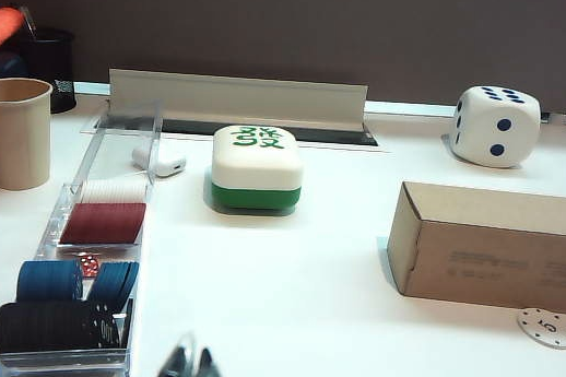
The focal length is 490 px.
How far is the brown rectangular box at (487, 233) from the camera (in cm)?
37.6
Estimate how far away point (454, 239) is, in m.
0.356
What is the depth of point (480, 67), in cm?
73.5
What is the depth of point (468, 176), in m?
0.582
